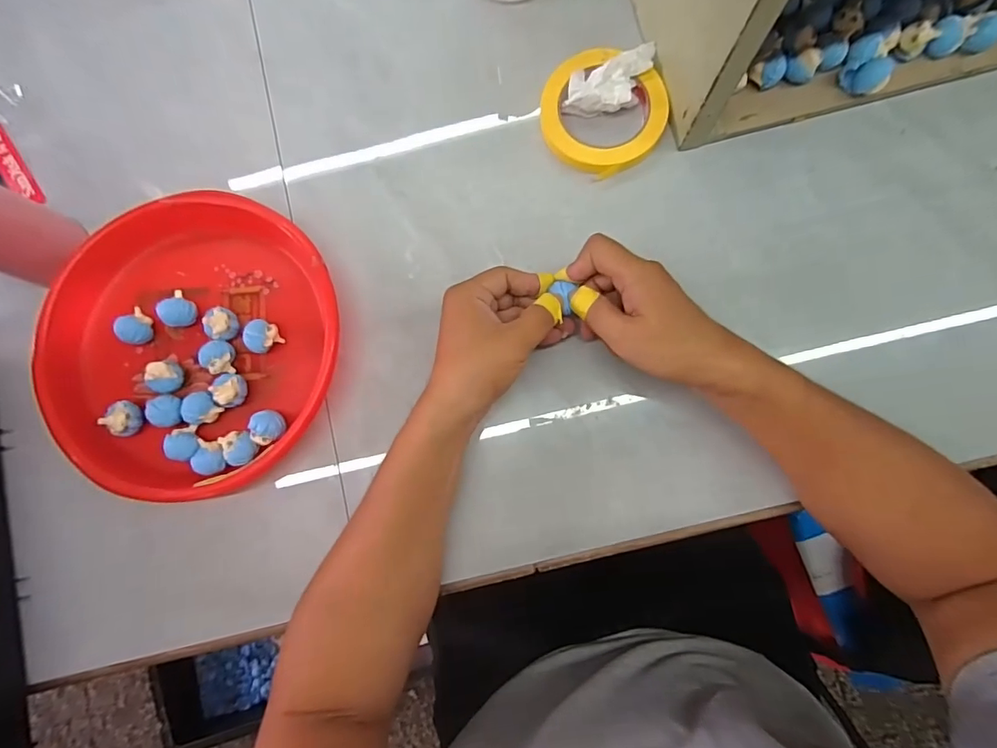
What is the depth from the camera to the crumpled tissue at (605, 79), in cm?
43.9
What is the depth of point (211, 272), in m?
0.409
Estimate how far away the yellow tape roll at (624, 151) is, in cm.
44.0
